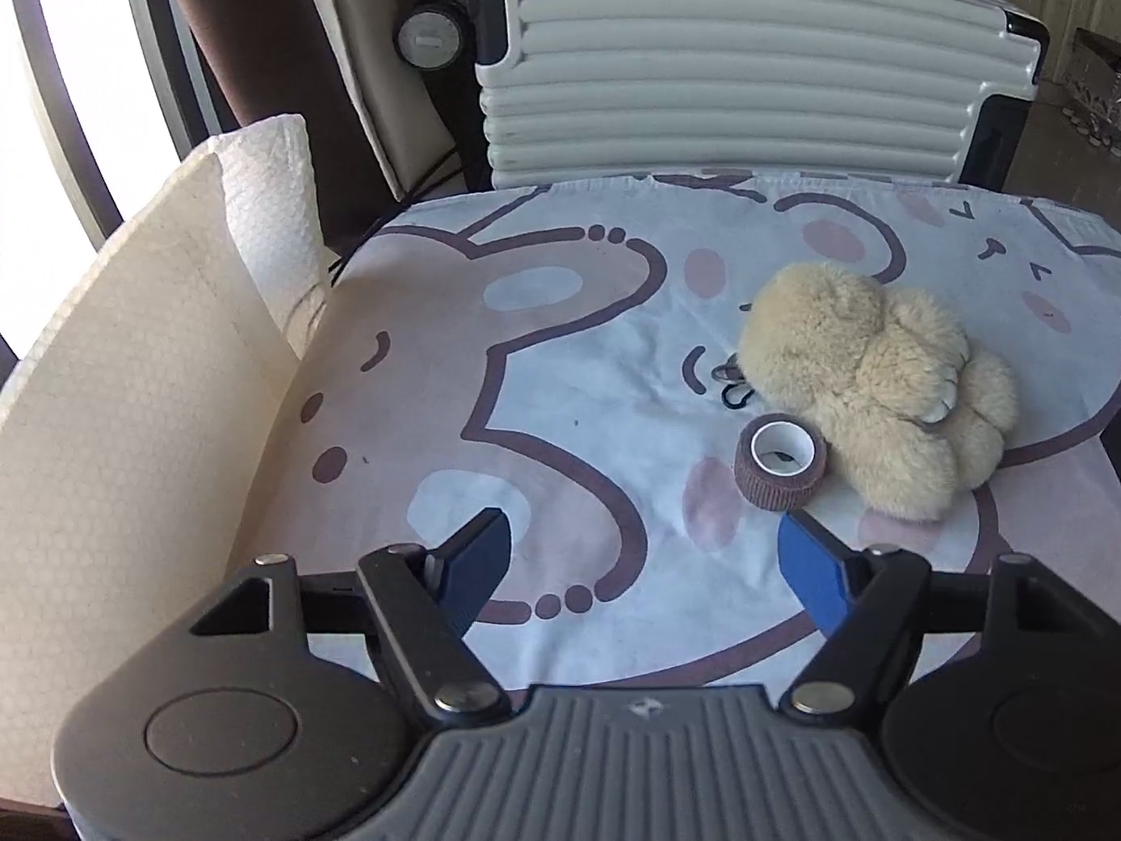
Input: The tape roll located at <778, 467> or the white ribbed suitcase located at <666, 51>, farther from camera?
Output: The white ribbed suitcase
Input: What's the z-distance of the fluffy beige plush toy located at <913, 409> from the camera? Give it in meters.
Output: Approx. 0.248 meters
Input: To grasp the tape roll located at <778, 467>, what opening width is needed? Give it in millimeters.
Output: Approx. 42 millimeters
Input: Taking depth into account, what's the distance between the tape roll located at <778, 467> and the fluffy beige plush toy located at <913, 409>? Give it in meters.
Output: Approx. 0.069 meters
